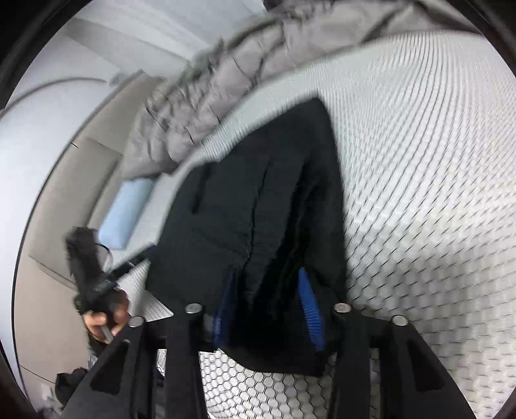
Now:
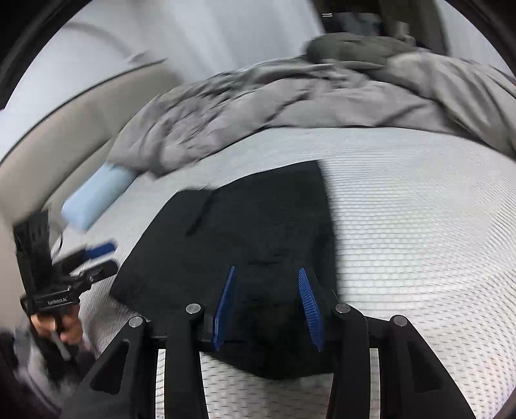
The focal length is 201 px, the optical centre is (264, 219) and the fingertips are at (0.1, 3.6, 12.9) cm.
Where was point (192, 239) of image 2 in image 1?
[199, 216]
